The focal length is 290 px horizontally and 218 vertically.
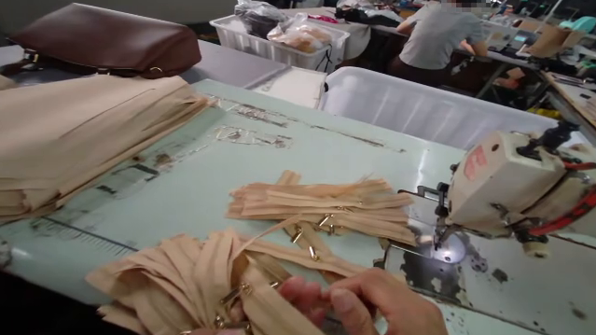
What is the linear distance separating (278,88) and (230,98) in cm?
21.0

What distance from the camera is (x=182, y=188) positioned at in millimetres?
413

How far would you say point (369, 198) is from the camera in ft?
1.425

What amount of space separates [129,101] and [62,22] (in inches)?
15.94

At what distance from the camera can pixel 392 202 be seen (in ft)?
1.445

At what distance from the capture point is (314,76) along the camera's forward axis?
2.867 feet

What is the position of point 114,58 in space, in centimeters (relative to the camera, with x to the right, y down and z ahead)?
(-39.3, -31.6, 63.1)

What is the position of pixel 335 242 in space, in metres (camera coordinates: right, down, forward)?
(0.047, 0.116, 0.369)

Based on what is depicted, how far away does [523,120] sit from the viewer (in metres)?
1.091

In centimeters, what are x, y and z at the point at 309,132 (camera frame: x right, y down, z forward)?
(2.4, -9.2, 55.7)

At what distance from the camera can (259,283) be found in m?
0.250

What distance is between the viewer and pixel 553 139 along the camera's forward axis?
9.02 inches

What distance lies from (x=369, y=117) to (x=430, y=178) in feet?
2.603

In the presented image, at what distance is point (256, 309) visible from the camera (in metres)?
0.240

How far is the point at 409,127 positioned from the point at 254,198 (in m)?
1.037

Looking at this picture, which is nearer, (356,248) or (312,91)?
(356,248)

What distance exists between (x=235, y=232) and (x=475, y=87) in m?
2.553

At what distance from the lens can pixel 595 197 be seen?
0.181 metres

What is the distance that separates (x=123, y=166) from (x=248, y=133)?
0.635ft
